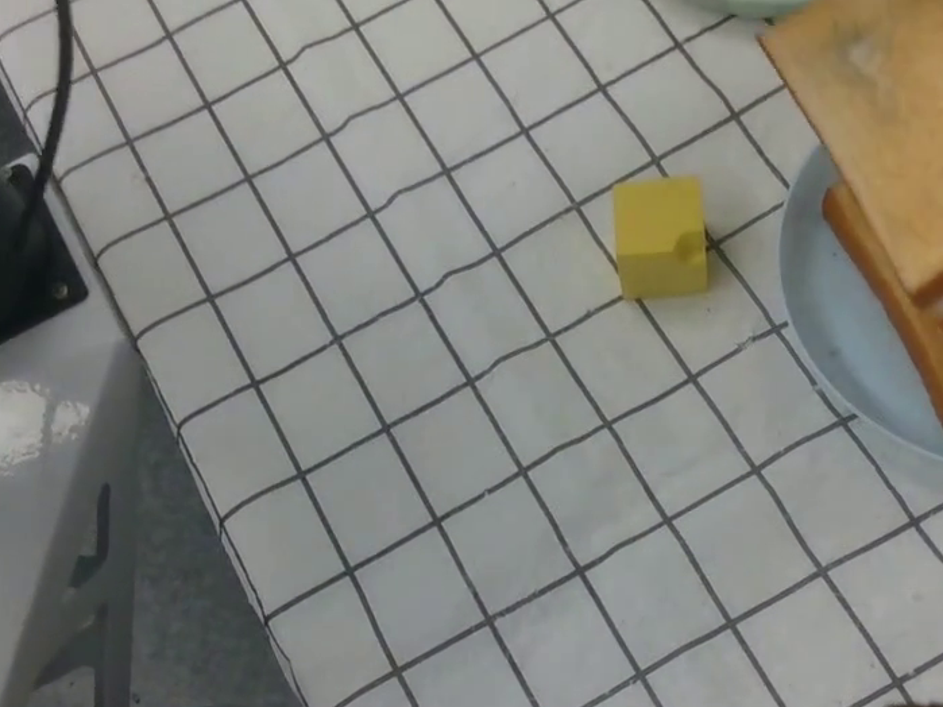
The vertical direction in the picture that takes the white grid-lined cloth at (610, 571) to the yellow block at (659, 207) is up.
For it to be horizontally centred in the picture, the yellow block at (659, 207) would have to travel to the left.
